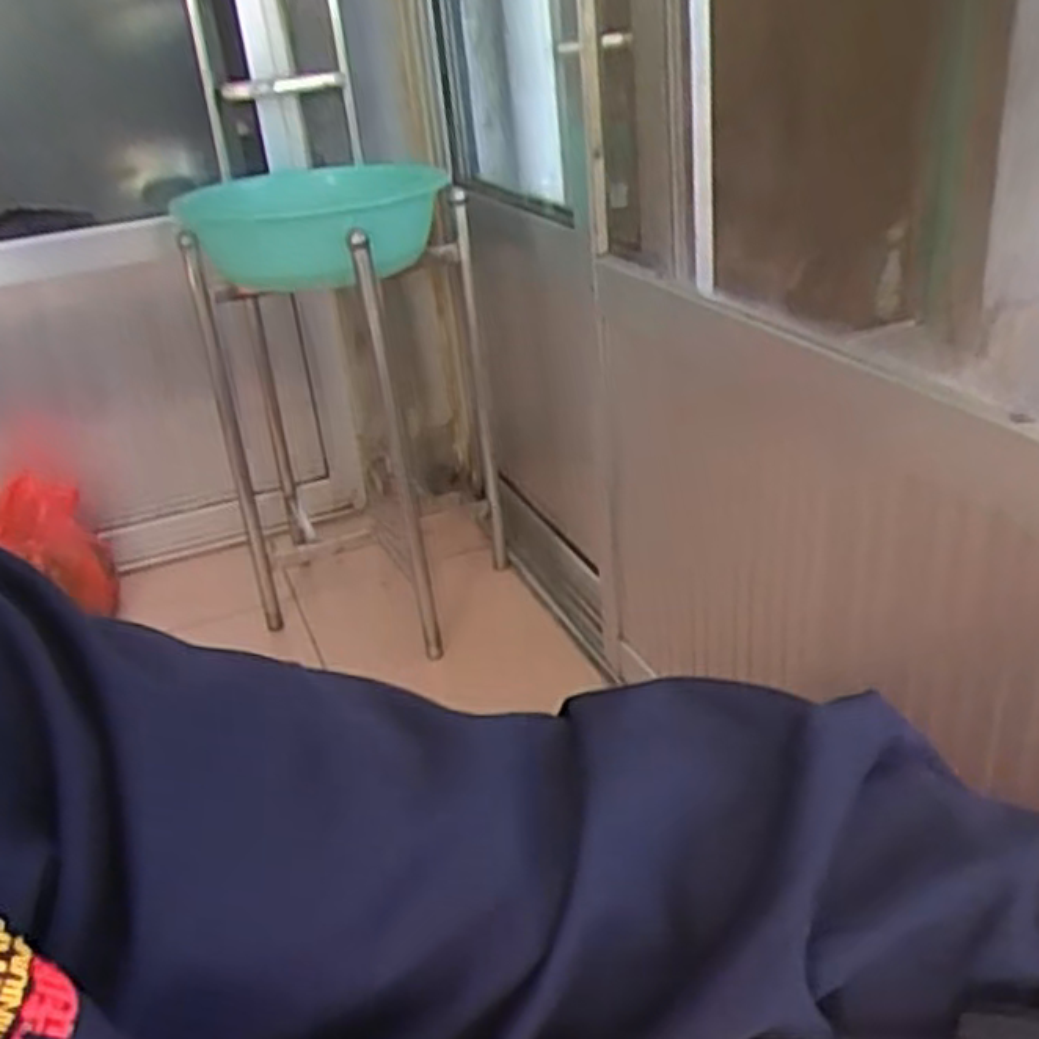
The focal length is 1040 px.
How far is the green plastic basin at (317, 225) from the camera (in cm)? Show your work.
Edges: (170, 209), (446, 188)
Actual size ≈ 38.6 cm
Size in pixels = √((446 - 170)² + (209 - 188)²) = 277 px
Depth = focal length · actual size / size in pixels = 1040 · 38.6 / 277 = 144.9 cm
